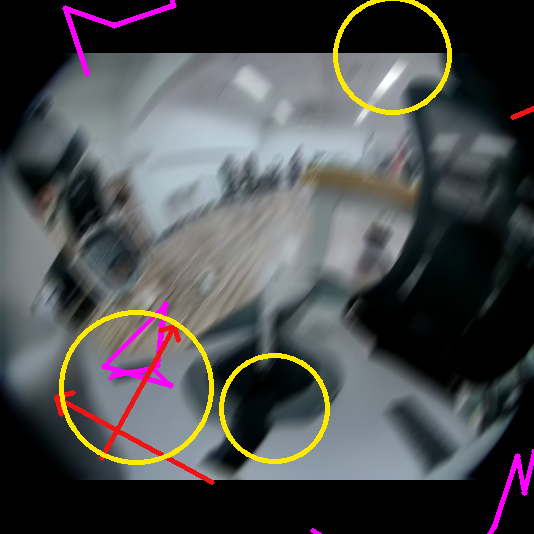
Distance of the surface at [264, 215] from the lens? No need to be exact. About 2.2 meters.
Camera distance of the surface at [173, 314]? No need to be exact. About 0.8 meters.
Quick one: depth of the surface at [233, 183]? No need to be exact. About 3.1 meters.
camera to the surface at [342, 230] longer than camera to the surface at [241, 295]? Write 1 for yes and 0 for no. 1
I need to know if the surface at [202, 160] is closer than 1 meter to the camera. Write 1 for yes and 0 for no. 0
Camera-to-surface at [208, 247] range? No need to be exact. About 1.5 meters.
